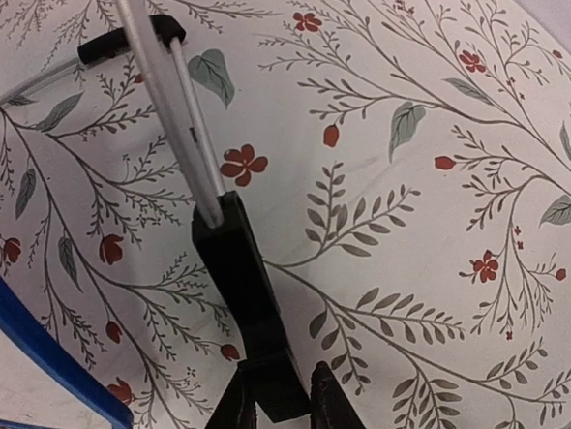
From where the picture was taken, pixel (361, 124) is about 130 mm away.
From the look of it, pixel (524, 425) is 103 mm from the camera.
Between pixel (213, 80) and pixel (114, 344), the lens is nearest to pixel (114, 344).
Seen from the camera, pixel (191, 325) lies at a depth of 109 mm.
The distance between the lens and pixel (51, 167) is 118 mm.
Looking through the camera, pixel (360, 238) is about 119 mm away.
